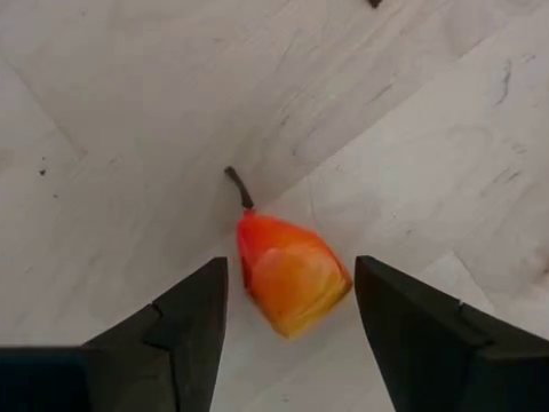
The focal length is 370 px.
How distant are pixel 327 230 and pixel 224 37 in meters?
0.07

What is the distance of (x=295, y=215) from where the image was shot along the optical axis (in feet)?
0.39

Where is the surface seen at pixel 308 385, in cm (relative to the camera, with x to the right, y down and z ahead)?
(1.1, 5.9, 12.1)

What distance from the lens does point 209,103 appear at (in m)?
0.12

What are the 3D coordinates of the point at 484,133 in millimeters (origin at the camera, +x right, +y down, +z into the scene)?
(69, -24, 124)

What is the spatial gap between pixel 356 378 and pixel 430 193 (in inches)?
2.56

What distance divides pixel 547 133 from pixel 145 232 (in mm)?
136

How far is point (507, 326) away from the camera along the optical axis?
6.6cm

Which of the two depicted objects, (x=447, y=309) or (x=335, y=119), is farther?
(x=335, y=119)

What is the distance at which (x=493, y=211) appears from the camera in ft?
0.41

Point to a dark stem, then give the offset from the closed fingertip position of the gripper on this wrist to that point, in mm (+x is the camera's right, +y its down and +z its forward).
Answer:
(241, 190), offset (-15, -24, 8)

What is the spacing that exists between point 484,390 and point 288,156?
0.08m

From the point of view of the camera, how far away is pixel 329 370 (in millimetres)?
121

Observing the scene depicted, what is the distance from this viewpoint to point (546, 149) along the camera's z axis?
126mm

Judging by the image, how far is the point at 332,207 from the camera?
0.396ft

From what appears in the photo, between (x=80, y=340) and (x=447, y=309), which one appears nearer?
(x=447, y=309)

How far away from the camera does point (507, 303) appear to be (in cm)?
12.6
